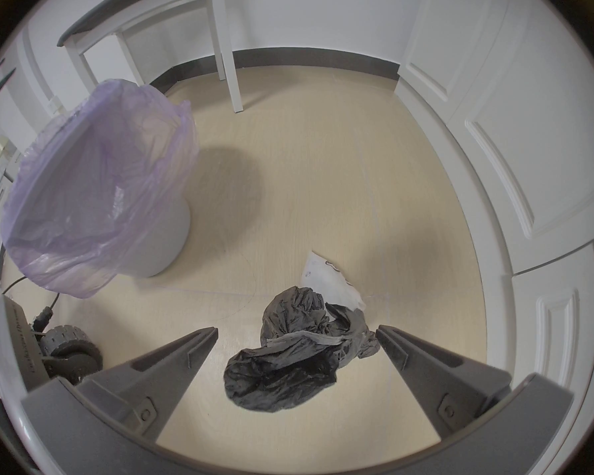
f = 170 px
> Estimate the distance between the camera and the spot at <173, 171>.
About 14.3 cm
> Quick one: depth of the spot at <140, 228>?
About 12.6 cm
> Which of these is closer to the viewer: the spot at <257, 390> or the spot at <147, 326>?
The spot at <257, 390>
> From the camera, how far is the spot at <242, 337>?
About 21.8 cm
